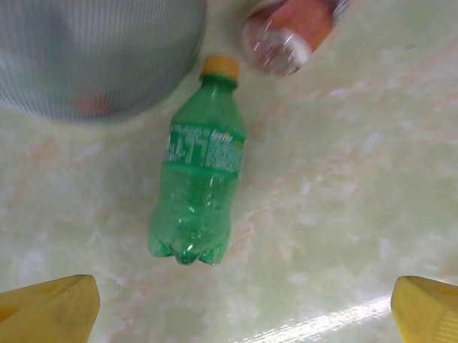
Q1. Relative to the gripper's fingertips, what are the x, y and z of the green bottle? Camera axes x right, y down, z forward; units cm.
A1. (-3.0, -2.4, 11.1)

